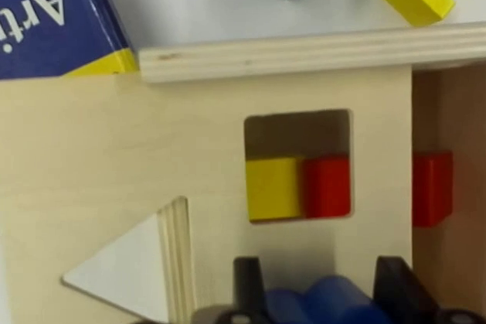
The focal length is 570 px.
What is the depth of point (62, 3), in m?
0.24
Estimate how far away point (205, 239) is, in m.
0.18
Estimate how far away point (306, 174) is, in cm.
26.9
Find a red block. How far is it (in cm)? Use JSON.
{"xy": [433, 162], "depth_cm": 24.2}
